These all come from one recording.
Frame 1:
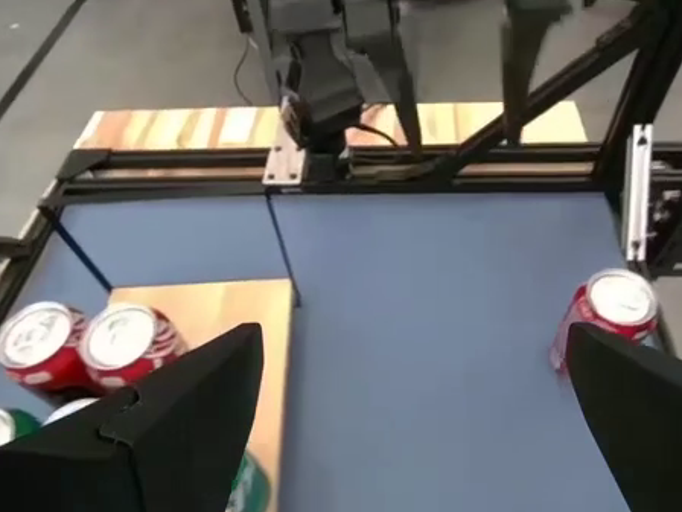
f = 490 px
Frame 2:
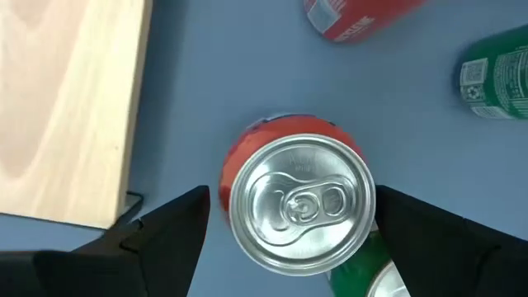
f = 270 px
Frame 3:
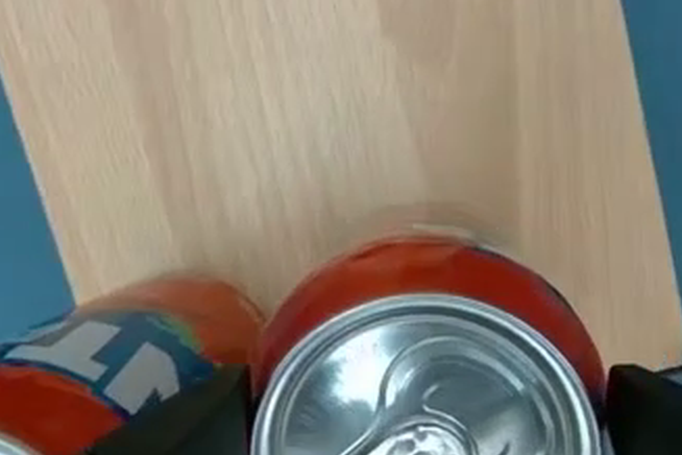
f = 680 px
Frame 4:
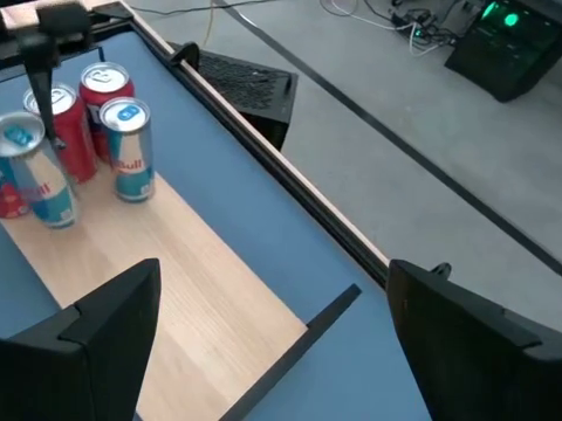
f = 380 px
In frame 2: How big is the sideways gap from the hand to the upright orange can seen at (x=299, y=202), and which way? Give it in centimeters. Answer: Right 0.2 cm.
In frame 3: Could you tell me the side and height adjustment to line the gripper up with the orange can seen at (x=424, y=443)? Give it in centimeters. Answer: Left 0.1 cm, then down 0.6 cm.
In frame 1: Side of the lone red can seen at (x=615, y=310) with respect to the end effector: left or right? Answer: Right.
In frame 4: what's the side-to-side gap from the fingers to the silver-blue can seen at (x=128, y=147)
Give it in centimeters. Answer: Left 13.8 cm.
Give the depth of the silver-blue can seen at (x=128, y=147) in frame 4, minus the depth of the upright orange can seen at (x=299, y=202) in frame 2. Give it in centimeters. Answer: 31.6 cm.
